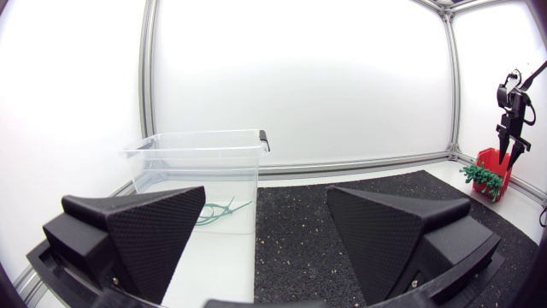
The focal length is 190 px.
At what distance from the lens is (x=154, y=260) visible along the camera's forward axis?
6.2 cm

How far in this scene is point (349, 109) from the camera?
0.612 meters

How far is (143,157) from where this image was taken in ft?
0.979

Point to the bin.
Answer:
(197, 147)

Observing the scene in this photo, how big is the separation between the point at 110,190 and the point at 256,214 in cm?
38.9

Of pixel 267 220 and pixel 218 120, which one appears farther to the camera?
pixel 218 120

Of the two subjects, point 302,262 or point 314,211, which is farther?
point 314,211

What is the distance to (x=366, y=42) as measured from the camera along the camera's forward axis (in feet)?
1.850

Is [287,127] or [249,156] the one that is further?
[287,127]

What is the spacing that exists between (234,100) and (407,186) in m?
0.590

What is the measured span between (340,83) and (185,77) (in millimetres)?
509

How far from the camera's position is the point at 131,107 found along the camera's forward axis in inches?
19.26

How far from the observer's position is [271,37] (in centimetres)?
55.6

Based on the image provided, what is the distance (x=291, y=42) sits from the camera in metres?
0.561

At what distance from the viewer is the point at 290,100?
0.600 meters

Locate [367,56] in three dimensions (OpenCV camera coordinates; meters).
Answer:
(0.360, -0.292, 0.575)

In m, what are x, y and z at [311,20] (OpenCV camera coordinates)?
(0.153, -0.397, 0.546)

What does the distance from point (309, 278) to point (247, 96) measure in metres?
0.514
